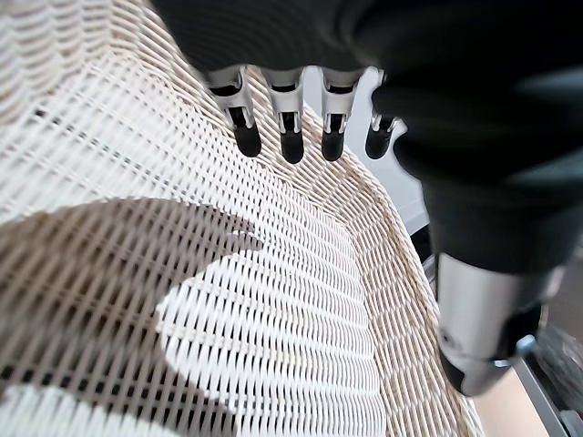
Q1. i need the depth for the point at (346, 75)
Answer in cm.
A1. Maybe 9.1 centimeters.

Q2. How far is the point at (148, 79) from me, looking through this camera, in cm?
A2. The point at (148, 79) sits about 19.6 centimeters away.

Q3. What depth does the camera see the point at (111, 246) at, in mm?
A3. 129 millimeters or so.

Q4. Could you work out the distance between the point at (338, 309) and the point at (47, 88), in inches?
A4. Looks like 9.0 inches.

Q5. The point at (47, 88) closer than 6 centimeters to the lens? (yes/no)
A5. no

